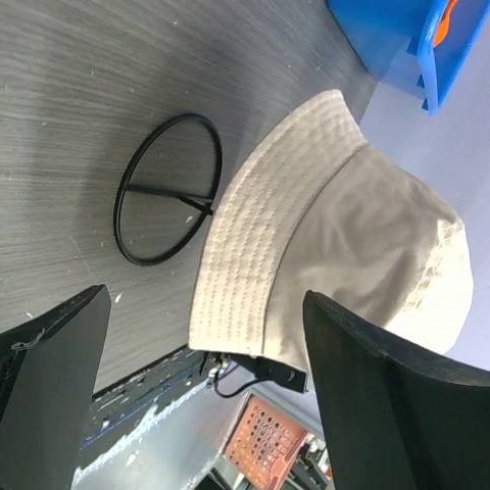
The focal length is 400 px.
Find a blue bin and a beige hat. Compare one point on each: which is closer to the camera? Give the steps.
Blue bin: at (390, 33), depth ≈ 40.8 cm
Beige hat: at (317, 213), depth ≈ 24.5 cm
Compare the depths: 24.5 < 40.8
Closer: beige hat
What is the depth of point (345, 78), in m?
0.60
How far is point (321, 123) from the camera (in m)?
0.26
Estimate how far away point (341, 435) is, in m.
0.10
